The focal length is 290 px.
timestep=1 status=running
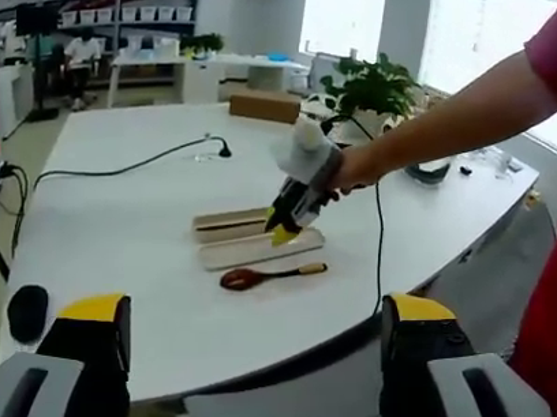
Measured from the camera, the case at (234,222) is 56cm away.
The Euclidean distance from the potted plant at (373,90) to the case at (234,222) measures 84cm.
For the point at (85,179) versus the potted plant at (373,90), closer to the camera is the point at (85,179).
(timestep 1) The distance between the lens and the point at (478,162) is 116cm.
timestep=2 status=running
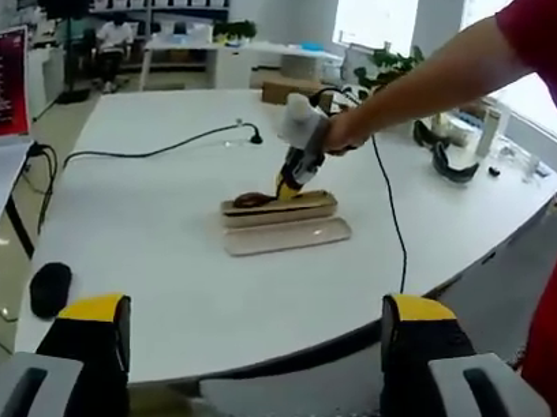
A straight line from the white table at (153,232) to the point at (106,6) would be 589cm long.
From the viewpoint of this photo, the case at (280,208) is 56cm away.
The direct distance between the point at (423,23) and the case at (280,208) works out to 316cm.
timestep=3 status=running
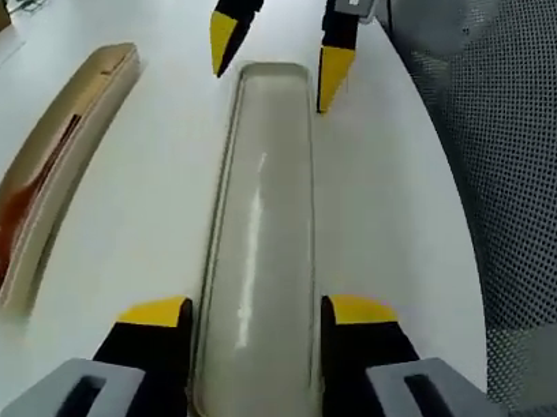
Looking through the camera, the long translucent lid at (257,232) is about 14cm away.
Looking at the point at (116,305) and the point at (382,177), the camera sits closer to the point at (116,305).
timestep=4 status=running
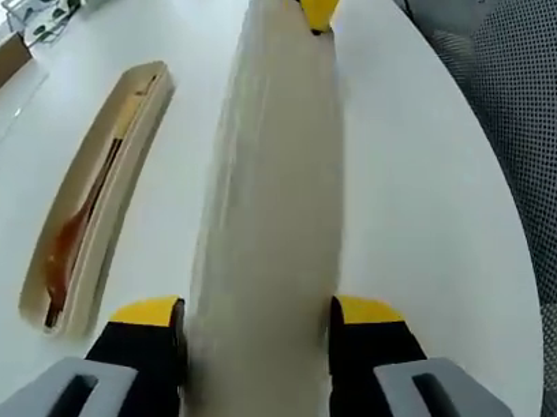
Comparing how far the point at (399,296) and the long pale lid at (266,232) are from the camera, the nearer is the long pale lid at (266,232).
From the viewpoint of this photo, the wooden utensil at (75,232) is 16cm away.
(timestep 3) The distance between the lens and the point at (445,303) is 13cm.
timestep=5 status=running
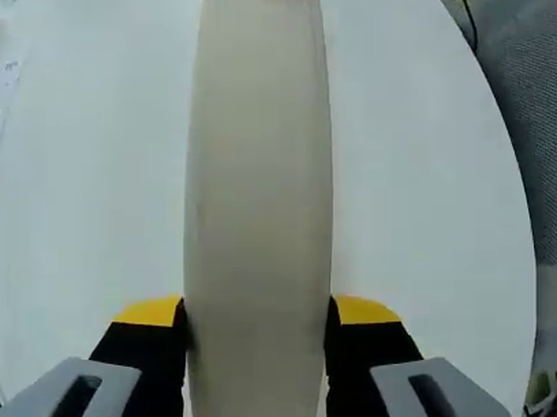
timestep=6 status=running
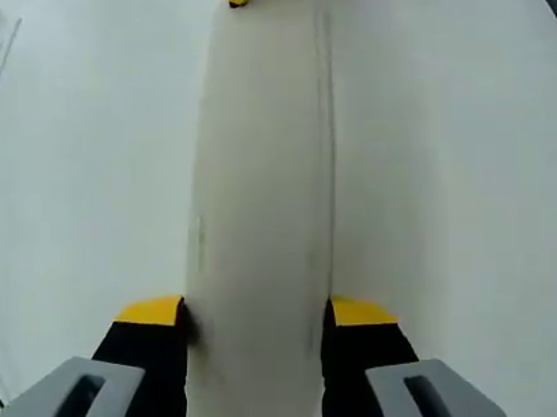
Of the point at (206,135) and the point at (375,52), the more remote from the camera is the point at (375,52).
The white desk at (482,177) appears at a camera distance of 12cm.
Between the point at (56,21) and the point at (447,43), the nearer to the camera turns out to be the point at (447,43).
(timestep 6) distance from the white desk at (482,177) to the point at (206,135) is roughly 14cm
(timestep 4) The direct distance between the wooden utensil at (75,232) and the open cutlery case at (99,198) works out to 3cm.
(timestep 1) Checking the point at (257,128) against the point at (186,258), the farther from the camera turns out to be the point at (257,128).
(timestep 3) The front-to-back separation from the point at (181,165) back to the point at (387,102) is 3cm.
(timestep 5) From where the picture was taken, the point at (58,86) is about 22cm away.
